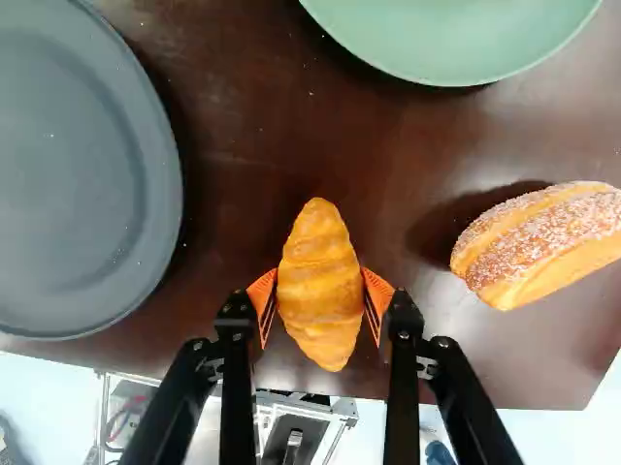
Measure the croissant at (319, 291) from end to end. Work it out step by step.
True size ~ 12.7 cm
Endpoints: (319, 198), (319, 365)
Size in pixels = 365 - 198 = 167 px
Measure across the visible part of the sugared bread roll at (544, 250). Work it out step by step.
True size ~ 6.9 cm
Endpoints: (521, 197), (561, 287)
Size in pixels = sqrt((561 - 521)**2 + (287 - 197)**2) = 98 px
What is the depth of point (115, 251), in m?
0.176
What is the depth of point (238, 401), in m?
0.093
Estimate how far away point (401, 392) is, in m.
0.096
